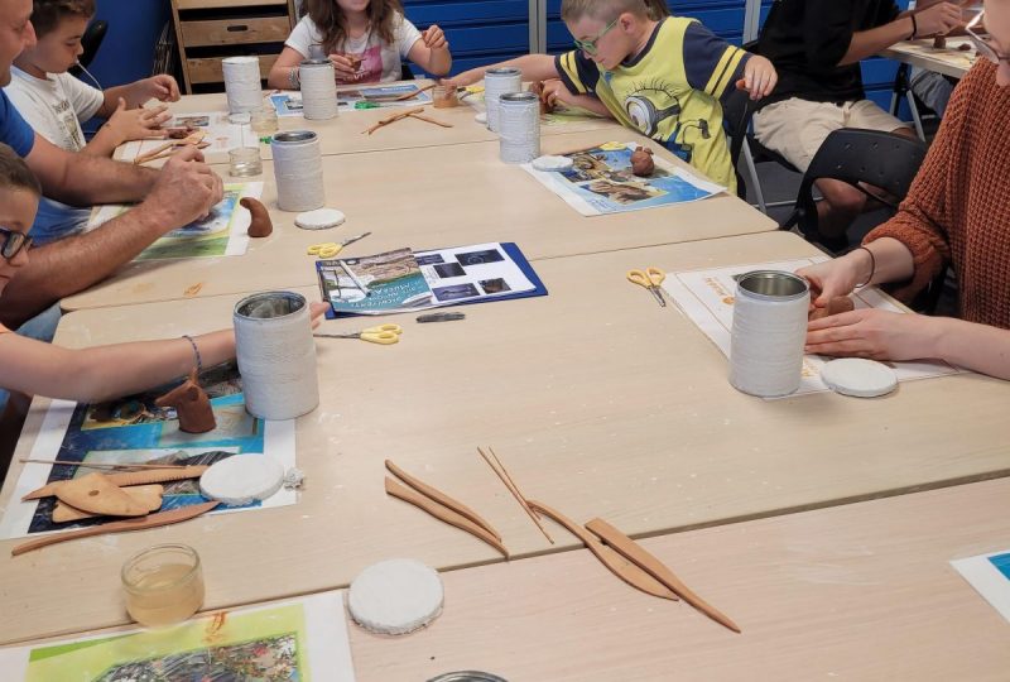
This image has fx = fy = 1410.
A grasp on the metal tin can at (277, 355) requires a jaw opening of about 0.07 metres.
The span of the glass jar at (163, 585) from edge to edge is 0.07 metres.
The wooden modeling tool at (116, 528) is at a depth of 1.24 metres.
Taking its longest dimension, the metal tin can at (277, 355) measures about 0.12 metres.
From the metal tin can at (277, 355) to the pointed wooden stick at (655, 568) it is 0.43 metres.
The longest measurement of the wooden modeling tool at (116, 528) is around 0.19 metres.
Judging by eye, the yellow handled scissors at (371, 335) are 1.56 metres from the camera.
